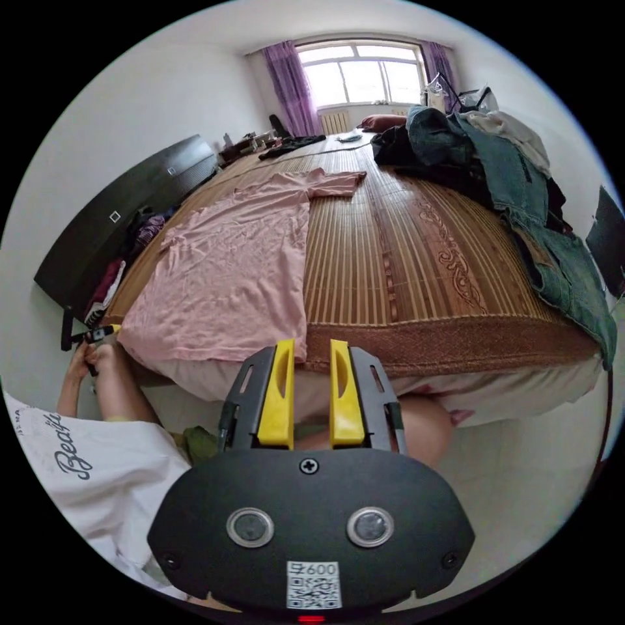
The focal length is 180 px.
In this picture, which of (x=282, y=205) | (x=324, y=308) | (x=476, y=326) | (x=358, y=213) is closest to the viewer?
(x=476, y=326)

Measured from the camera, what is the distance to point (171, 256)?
26.32 inches

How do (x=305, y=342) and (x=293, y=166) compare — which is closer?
(x=305, y=342)

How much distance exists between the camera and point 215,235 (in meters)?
0.631

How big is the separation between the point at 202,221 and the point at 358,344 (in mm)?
1000

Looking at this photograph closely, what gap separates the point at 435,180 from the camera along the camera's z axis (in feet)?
1.420

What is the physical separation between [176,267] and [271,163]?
3.667ft

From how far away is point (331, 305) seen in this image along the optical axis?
1.089 feet

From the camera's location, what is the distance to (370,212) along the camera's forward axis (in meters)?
0.446

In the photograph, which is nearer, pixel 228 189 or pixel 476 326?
pixel 476 326

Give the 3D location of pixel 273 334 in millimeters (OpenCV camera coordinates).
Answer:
(-73, 25, 336)

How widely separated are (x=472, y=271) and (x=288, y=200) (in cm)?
63.6

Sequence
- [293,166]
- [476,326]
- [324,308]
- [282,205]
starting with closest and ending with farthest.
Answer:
[476,326]
[324,308]
[282,205]
[293,166]

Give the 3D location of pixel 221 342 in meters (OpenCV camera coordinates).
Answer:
(-0.194, 0.047, 0.360)

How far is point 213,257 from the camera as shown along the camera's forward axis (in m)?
0.543

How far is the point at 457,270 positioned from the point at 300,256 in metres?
0.337

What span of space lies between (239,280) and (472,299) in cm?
50.0

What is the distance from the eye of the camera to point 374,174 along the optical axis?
566 millimetres

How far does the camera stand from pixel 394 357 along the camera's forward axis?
248mm

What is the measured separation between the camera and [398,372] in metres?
0.237

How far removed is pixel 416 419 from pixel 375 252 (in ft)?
1.055

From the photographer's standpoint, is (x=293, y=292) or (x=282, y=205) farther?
(x=282, y=205)

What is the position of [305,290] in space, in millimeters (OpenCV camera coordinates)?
(-14, -62, 368)
